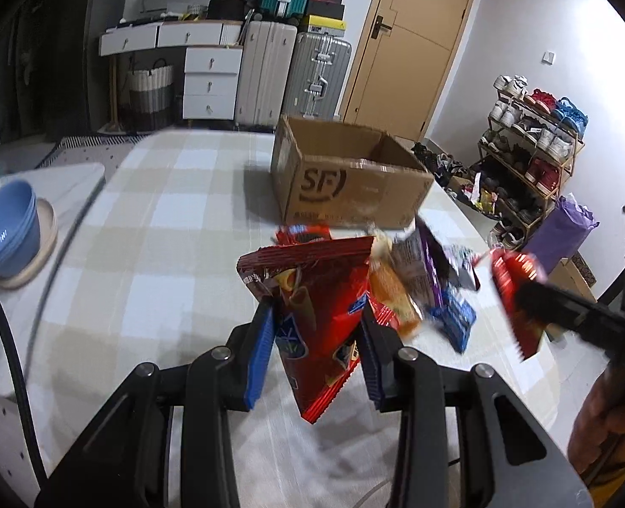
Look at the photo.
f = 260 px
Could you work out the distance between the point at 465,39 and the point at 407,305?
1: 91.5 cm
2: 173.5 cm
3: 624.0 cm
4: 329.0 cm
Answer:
4
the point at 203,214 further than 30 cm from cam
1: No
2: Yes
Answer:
2
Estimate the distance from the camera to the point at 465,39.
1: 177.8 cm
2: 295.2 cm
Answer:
1
